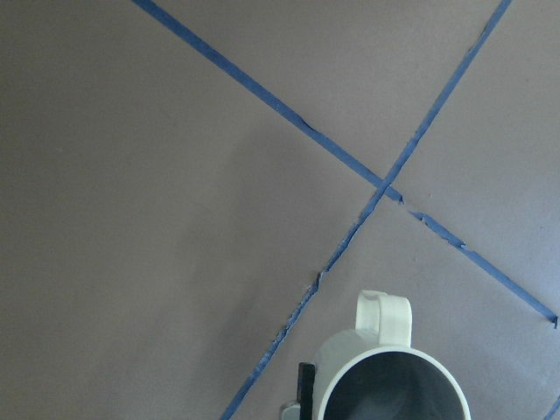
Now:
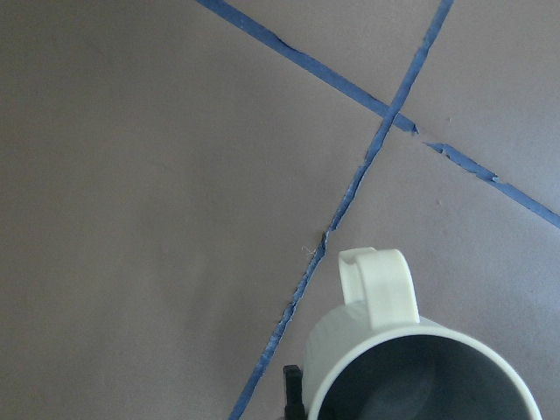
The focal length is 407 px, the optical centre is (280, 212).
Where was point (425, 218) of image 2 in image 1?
[403, 271]
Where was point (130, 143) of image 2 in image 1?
[180, 186]
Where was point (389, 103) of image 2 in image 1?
[383, 177]
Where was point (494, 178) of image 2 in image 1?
[463, 246]
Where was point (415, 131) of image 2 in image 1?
[401, 201]
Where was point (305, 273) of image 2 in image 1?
[300, 304]
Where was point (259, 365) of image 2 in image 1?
[252, 375]
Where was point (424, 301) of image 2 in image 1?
hidden
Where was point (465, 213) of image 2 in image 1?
[436, 271]
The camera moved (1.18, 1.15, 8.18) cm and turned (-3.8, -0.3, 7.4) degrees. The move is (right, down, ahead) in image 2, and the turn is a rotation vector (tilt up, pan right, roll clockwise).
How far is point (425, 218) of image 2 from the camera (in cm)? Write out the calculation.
Match in image 1: (403, 271)
Lens distortion: small
With the camera's turn undone = (403, 271) rotated by (3.8, 0.3, -7.4) degrees = (409, 227)
Disparity in x = 409 − 425 = -16 px
Pixels from centre = 409 − 280 = 129 px
Depth = (focal length × move right − pixels from centre × move ahead) / disparity = (407 × 1.18 − 129 × 8.18) / (-16) = (480.26 − 1055.22) / (-16) = -574.96 / (-16) = 35.9 cm
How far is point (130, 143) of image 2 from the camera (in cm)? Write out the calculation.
Match in image 1: (180, 186)
Lens distortion: small
With the camera's turn undone = (180, 186) rotated by (3.8, 0.3, -7.4) degrees = (177, 172)
Disparity in x = 177 − 130 = 47 px
Pixels from centre = 177 − 280 = -103 px
Depth = (focal length × move right − pixels from centre × move ahead) / disparity = (407 × 1.18 − (-103) × 8.18) / 47 = (480.26 − (-842.54)) / 47 = 1322.8 / 47 = 28.1 cm
